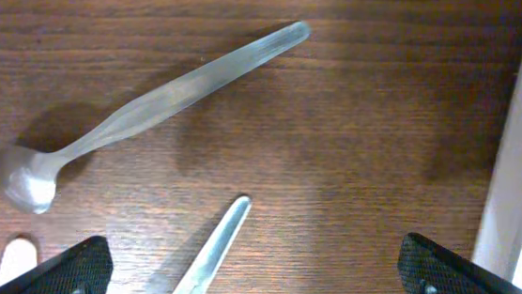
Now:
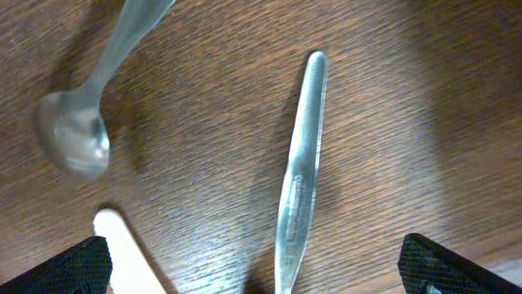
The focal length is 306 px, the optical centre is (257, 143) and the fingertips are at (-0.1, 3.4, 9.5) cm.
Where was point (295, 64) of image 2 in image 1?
[226, 197]
